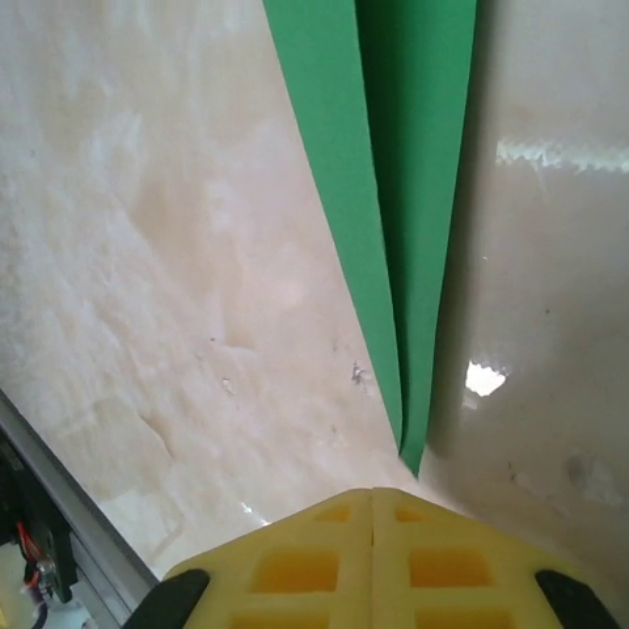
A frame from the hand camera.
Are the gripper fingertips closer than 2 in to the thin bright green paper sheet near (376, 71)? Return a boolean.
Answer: False
